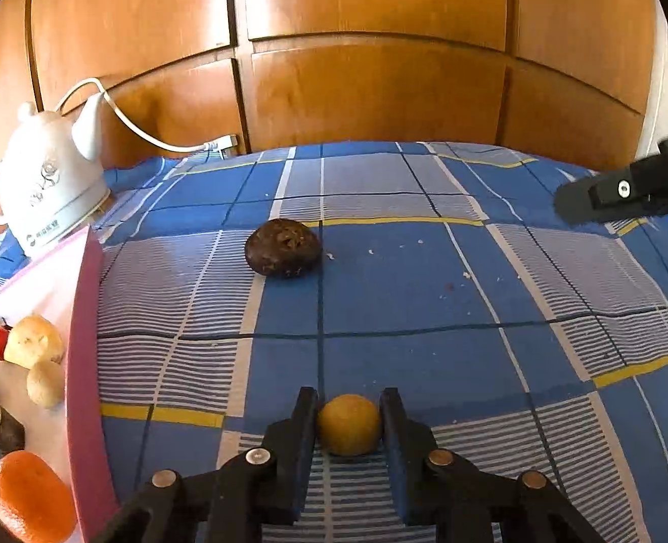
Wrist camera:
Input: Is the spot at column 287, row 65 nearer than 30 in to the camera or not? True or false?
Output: True
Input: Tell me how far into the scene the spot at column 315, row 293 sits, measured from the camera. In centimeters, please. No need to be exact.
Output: 17 cm
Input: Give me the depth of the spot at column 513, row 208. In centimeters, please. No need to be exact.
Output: 25 cm
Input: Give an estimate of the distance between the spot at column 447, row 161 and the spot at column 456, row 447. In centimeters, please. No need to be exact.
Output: 32 cm
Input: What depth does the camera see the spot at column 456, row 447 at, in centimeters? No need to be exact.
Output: 10 cm
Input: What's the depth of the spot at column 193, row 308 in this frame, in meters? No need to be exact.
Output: 0.16 m
